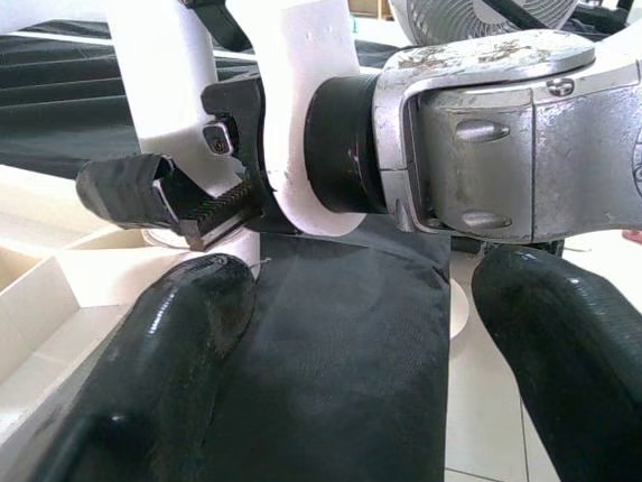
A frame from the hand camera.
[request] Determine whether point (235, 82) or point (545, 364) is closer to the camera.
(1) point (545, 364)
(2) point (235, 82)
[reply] (1)
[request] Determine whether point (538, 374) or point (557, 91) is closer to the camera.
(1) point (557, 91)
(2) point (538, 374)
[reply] (2)
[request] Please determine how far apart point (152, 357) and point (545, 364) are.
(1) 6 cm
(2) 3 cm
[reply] (1)
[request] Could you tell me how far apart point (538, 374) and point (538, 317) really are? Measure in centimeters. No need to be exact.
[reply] 1 cm
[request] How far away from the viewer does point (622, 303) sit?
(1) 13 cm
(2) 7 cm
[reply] (2)
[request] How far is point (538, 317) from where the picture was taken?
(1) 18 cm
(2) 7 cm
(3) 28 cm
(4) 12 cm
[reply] (2)
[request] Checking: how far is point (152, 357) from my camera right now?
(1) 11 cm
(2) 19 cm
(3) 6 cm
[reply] (3)
